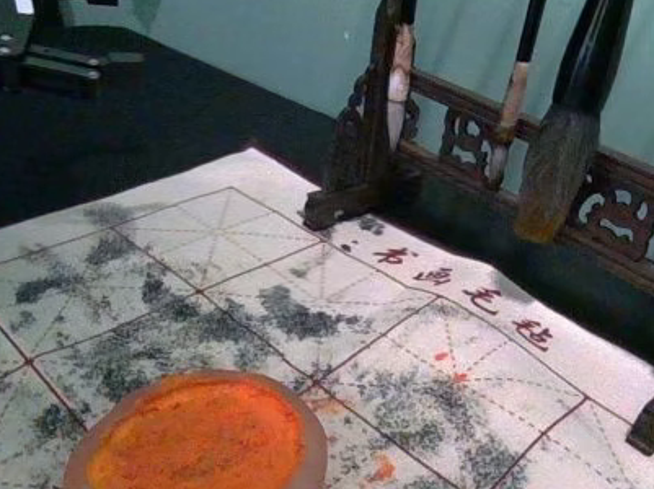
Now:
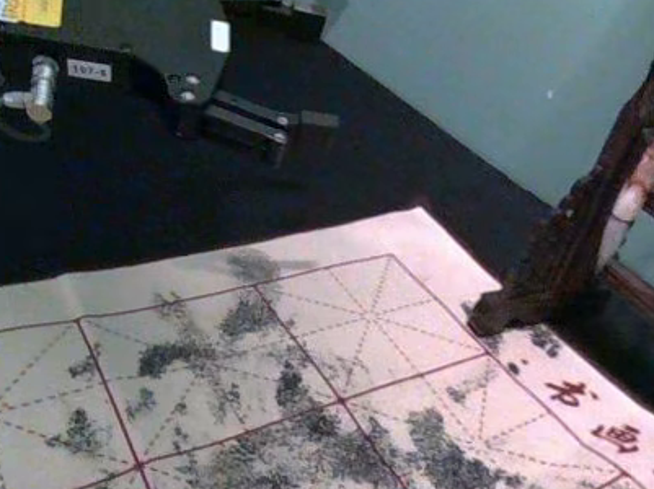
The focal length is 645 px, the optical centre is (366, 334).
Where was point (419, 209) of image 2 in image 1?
[252, 150]
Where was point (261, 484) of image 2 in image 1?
[139, 357]
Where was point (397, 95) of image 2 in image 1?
[223, 69]
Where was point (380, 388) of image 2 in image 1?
[232, 278]
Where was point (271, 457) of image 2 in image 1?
[144, 337]
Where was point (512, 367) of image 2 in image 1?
[345, 247]
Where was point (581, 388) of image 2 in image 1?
[403, 251]
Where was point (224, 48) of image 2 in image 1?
[29, 10]
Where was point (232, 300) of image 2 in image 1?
[93, 240]
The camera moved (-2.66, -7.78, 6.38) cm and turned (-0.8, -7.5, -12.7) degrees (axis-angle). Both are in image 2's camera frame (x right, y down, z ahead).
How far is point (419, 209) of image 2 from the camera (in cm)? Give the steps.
In image 1: (252, 150)
Lens distortion: small
Without the rotation = (252, 150) rotated by (0.8, 7.5, 12.7) degrees = (380, 131)
Disparity in y = 131 − 209 = -78 px
Pixels from centre = 131 − 334 = -203 px
Depth = (focal length × move down − pixels from centre × move ahead) / disparity = (645 × (-7.78) − (-203) × 6.38) / (-78) = (-5018.1 − (-1295.14)) / (-78) = -3722.96 / (-78) = 47.7 cm
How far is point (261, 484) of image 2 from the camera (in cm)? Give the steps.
In image 1: (139, 357)
Lens distortion: small
Without the rotation = (139, 357) rotated by (0.8, 7.5, 12.7) degrees = (231, 308)
Disparity in y = 308 − 484 = -176 px
Pixels from centre = 308 − 334 = -26 px
Depth = (focal length × move down − pixels from centre × move ahead) / disparity = (645 × (-7.78) − (-26) × 6.38) / (-176) = (-5018.1 − (-165.88)) / (-176) = -4852.22 / (-176) = 27.6 cm
